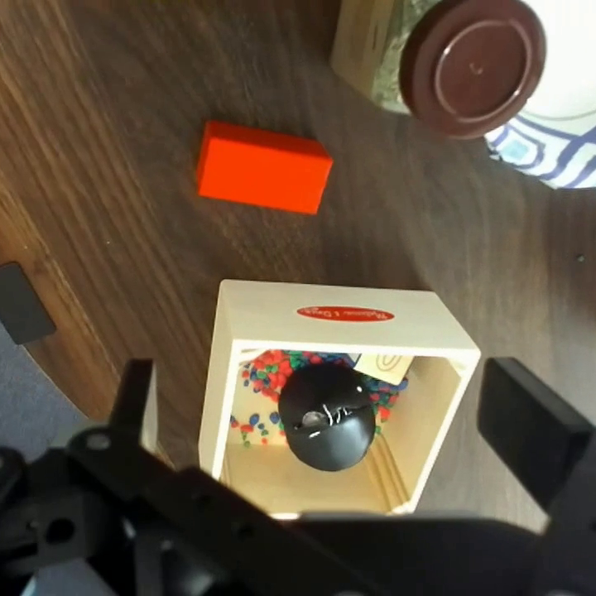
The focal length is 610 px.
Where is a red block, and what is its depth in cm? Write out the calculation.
Position in the image: (265, 170)
Endpoints: (199, 157), (327, 179)
Span in pixels = √((327 - 199)² + (179 - 157)²) = 130 px
Real span ≈ 6.2 cm
Depth = focal length · real span / span in pixels = 610 · 6.2 / 130 = 29.1 cm
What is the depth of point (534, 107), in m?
0.29
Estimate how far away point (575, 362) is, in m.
0.41
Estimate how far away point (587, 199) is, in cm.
34.4
